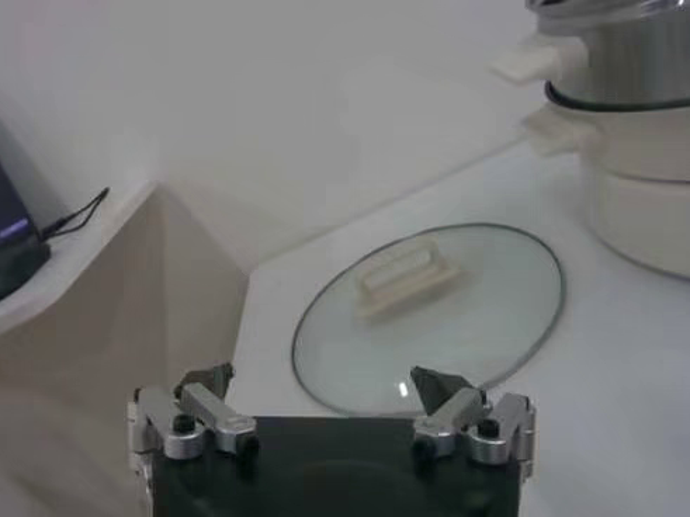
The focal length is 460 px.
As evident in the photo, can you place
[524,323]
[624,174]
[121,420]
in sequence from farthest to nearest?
1. [121,420]
2. [524,323]
3. [624,174]

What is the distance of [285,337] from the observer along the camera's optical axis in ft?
1.749

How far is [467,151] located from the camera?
2.286 feet

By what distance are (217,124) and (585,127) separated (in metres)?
0.482

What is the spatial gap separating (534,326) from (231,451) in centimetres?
31.3

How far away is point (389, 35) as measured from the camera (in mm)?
620

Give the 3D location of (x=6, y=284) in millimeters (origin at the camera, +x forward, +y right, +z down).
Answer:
(450, -354, 27)

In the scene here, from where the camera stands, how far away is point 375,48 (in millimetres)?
626

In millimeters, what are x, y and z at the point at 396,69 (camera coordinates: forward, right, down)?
(640, 69, -258)

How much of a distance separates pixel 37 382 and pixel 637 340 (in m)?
0.951

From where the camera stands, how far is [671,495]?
264 mm

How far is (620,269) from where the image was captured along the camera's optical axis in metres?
0.412

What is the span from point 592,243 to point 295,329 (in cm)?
31.6

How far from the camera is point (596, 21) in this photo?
30.1cm

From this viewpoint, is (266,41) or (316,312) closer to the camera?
(316,312)

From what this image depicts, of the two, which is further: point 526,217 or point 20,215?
point 20,215

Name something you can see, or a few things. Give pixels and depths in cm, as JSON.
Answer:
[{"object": "steamer", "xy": [655, 128], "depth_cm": 31.1}]

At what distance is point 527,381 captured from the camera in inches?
14.04
